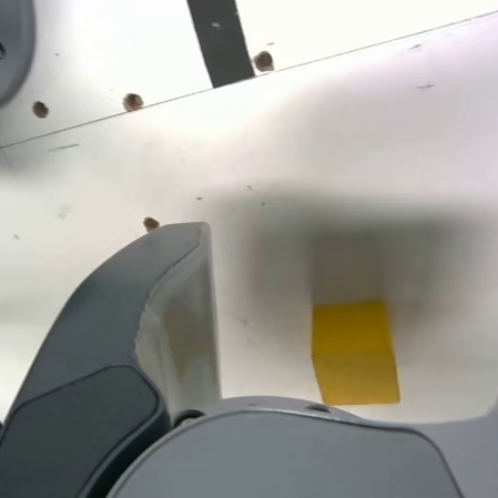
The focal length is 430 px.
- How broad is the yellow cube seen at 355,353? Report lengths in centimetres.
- 4.0 centimetres
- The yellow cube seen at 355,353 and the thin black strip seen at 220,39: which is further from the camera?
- the yellow cube
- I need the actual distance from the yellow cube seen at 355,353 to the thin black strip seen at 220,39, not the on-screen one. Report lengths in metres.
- 0.161 metres
